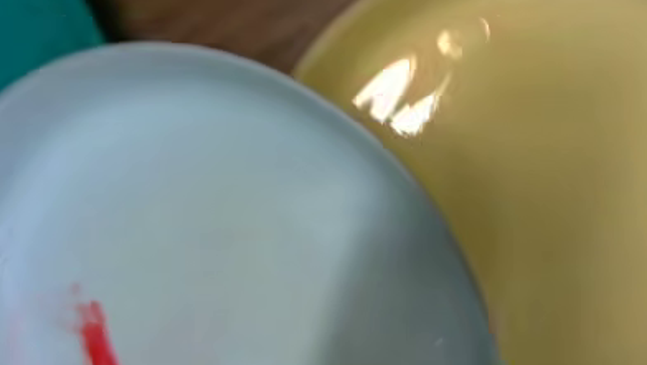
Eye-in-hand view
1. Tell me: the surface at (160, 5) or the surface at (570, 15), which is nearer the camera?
The surface at (570, 15).
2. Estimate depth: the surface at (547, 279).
Around 16.0 centimetres.
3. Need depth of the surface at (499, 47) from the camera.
Around 16.0 centimetres.
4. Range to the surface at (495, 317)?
Around 16.4 centimetres.
